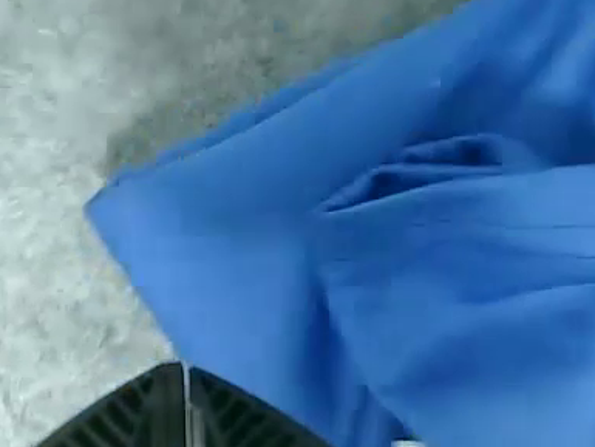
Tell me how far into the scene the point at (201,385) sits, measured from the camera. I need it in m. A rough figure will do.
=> about 0.12 metres
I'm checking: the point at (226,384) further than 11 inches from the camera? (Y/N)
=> N
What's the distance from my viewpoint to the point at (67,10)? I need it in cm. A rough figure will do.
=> about 13 centimetres
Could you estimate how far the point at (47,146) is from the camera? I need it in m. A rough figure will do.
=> about 0.14 metres
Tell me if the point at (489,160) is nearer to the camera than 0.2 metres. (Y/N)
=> Y
